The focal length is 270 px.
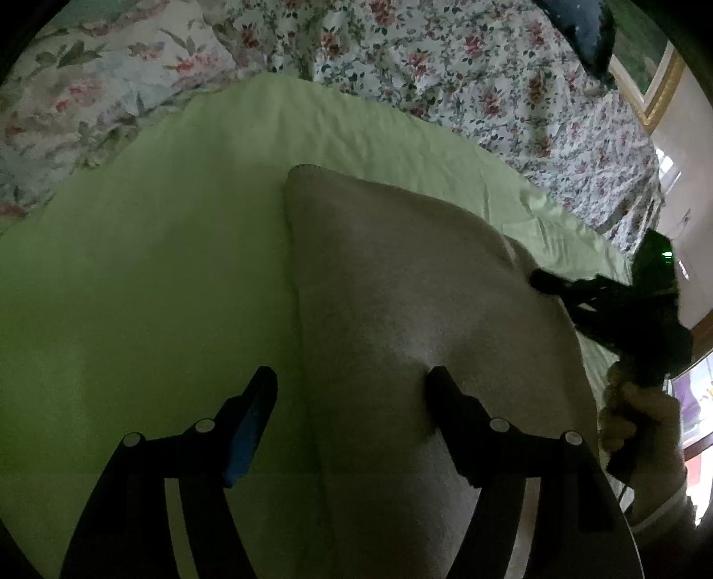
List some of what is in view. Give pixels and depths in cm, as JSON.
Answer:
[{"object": "beige fleecy garment", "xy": [424, 320], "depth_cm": 12.8}, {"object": "pale green bedsheet", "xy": [134, 289], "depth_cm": 14.0}]

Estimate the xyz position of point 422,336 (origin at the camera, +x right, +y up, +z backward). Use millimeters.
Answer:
(32, -16, -122)

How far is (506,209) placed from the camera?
1.128ft

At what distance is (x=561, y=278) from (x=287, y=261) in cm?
21.7

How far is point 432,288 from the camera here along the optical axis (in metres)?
0.146

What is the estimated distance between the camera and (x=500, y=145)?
40.4cm

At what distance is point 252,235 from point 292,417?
12.7 centimetres

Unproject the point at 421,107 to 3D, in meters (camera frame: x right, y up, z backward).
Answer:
(0.116, 0.319, -0.367)

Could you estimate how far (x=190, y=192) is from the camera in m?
0.188

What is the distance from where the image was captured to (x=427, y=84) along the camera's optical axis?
1.096ft

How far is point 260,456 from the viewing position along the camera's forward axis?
12.3 centimetres

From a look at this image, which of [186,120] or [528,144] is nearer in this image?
[186,120]

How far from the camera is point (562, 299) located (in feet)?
0.578

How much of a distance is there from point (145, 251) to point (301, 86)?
0.314 metres

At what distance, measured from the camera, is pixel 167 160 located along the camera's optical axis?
0.194 metres

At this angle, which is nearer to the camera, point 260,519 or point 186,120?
point 260,519

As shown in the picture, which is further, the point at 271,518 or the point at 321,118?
the point at 321,118

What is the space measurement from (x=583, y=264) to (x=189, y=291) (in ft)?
1.948
